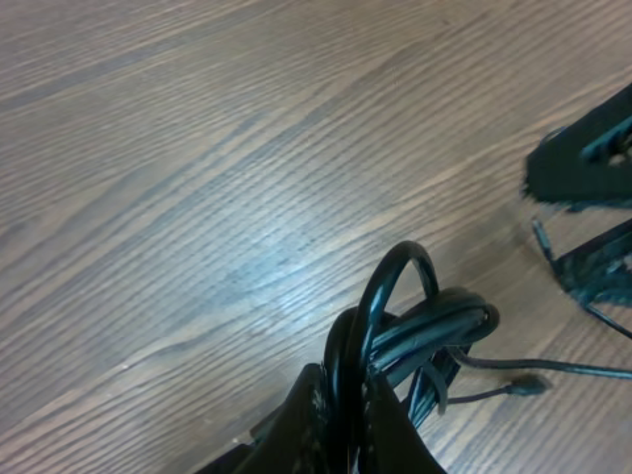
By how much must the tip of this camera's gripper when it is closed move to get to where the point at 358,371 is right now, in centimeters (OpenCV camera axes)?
(0.3, -0.3, 0.3)

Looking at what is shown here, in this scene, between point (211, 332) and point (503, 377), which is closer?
point (211, 332)

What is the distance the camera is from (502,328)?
0.337 meters

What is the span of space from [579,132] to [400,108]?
28.0 centimetres

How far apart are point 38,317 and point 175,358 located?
0.091m

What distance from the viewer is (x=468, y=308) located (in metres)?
0.129

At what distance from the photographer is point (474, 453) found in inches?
12.16

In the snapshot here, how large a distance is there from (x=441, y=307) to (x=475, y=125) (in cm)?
30.5

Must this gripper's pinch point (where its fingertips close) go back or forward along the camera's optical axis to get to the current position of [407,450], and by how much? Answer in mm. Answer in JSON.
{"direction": "back", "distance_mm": 36}

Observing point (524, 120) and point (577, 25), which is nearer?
point (524, 120)

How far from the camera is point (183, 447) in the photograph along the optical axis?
286mm

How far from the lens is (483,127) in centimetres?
38.3

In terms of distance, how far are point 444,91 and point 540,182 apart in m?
0.306

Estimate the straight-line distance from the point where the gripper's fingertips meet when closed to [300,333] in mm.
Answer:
223

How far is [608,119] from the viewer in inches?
4.14

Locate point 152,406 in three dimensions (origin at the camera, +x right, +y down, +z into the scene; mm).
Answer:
(-107, 111, 289)

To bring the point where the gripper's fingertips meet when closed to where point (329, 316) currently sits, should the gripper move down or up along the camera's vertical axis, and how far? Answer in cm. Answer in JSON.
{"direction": "down", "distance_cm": 2.6}

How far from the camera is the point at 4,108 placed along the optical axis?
12.90 inches

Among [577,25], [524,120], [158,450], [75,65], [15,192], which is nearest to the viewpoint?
[158,450]

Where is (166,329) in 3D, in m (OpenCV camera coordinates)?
(-0.102, 0.064, 0.303)

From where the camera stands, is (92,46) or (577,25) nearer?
(92,46)

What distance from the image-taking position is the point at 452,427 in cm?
31.2

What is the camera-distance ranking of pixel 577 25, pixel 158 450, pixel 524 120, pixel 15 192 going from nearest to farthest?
pixel 158 450
pixel 15 192
pixel 524 120
pixel 577 25

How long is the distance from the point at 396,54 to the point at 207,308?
10.95 inches

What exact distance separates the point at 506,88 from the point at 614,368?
0.887 feet

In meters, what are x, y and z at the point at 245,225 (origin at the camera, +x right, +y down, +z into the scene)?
(-0.052, -0.008, 0.329)

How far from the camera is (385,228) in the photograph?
344 millimetres
